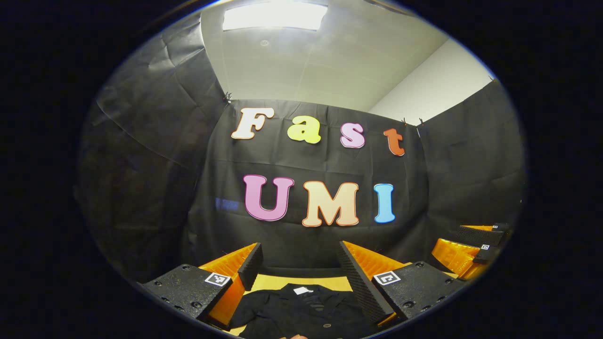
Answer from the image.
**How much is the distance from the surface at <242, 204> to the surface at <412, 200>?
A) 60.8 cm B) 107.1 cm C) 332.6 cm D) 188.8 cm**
B

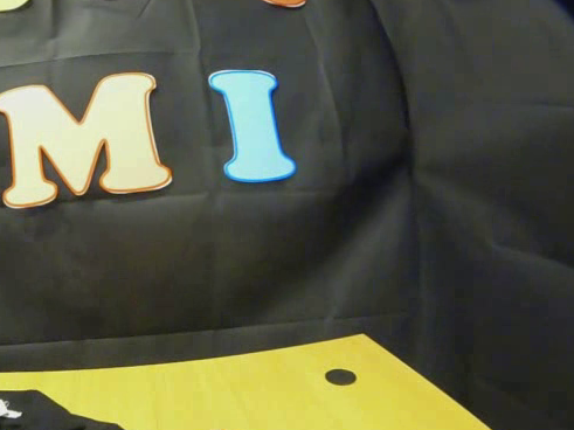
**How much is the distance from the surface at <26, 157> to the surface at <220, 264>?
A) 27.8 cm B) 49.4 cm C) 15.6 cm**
B

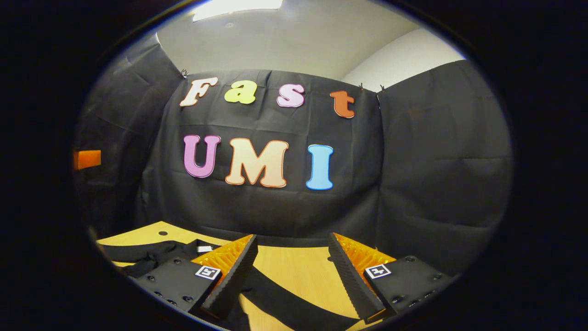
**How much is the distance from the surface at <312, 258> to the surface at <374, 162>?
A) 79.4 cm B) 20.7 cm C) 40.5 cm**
A

